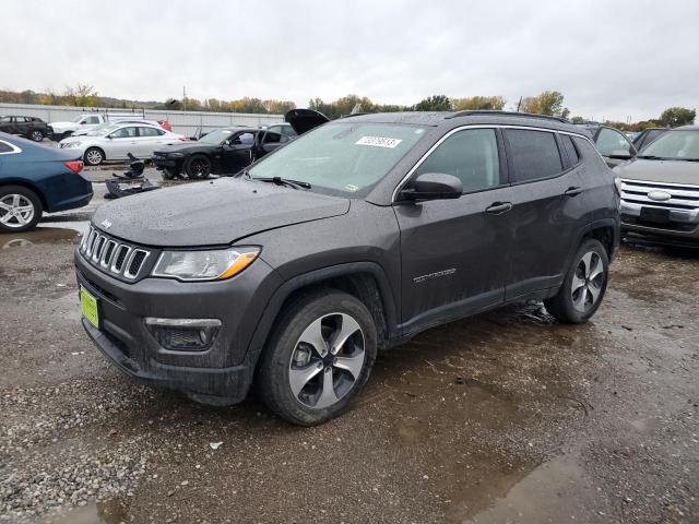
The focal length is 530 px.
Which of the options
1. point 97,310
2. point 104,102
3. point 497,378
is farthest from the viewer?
point 104,102

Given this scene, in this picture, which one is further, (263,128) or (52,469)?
(263,128)

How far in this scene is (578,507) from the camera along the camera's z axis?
2.46 m

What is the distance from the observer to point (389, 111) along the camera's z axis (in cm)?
413

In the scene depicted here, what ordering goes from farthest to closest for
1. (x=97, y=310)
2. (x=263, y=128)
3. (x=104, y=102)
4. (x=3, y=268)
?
(x=104, y=102), (x=263, y=128), (x=3, y=268), (x=97, y=310)

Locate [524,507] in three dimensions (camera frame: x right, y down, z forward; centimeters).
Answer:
(81, 113, 245)

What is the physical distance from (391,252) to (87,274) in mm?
1694

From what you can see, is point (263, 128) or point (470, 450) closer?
point (470, 450)

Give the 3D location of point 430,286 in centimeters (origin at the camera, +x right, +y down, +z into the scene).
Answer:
(51, 15, 330)

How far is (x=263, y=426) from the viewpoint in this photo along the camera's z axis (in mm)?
2979

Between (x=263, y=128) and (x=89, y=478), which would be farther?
(x=263, y=128)

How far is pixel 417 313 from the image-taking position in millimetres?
3316

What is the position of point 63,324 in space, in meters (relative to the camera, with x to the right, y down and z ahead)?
(-2.31, 0.51, 4.29)

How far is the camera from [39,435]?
9.18 ft

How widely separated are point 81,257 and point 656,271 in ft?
22.0

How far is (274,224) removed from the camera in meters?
2.69

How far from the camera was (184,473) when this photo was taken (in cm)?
257

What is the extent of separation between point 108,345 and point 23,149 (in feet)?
19.8

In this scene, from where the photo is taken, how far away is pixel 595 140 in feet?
36.2

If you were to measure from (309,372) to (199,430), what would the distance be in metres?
0.70

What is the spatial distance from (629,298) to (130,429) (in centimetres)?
508

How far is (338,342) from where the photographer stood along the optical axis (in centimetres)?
294

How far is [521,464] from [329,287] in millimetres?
1374
